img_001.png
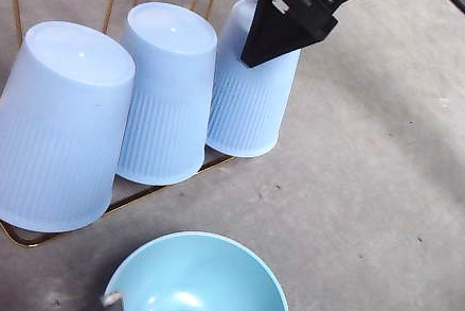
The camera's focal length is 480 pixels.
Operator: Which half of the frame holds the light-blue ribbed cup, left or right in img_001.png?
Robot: left
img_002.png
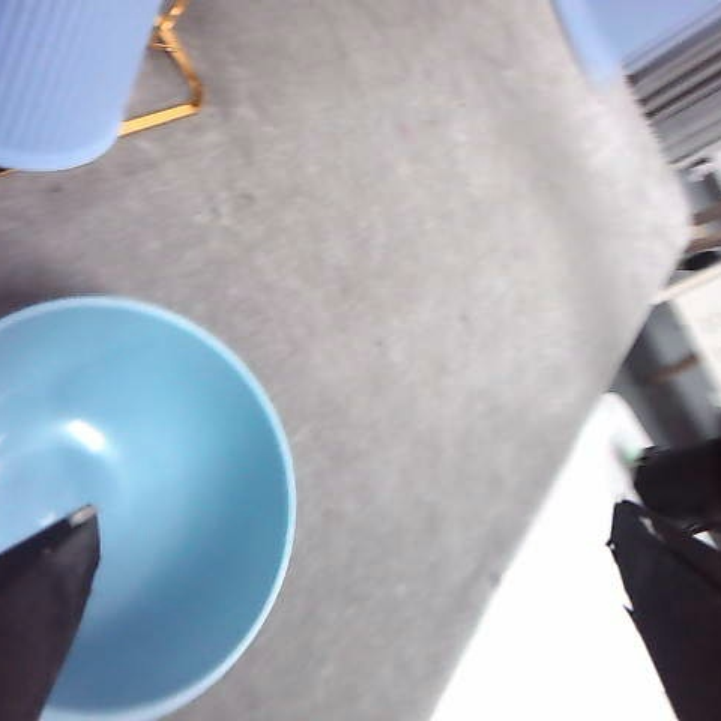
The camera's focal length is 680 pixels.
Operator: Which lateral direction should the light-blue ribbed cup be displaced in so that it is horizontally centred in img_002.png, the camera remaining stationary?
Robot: right
